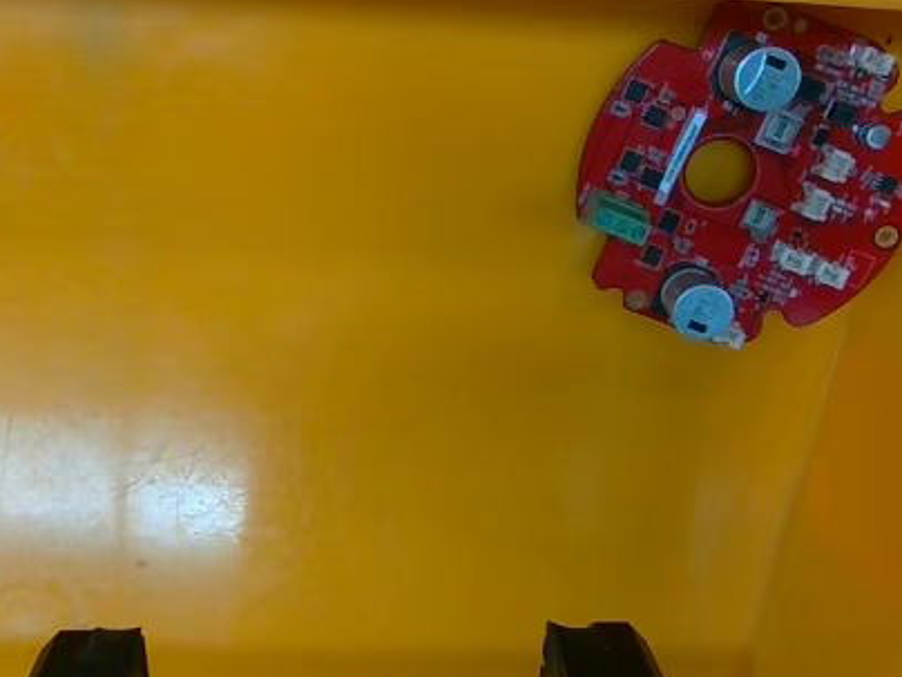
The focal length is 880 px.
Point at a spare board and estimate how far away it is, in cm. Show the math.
Pixel: (744, 204)
Endpoints: (742, 10), (742, 345)
Size in pixels = 345 - 10 = 335 px
Actual size ≈ 9.3 cm
Distance from the camera = focal length × actual size / size in pixels = 880 × 9.3 / 335 = 24.4 cm
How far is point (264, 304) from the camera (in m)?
0.257
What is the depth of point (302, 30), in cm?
23.0
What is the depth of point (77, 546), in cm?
28.5
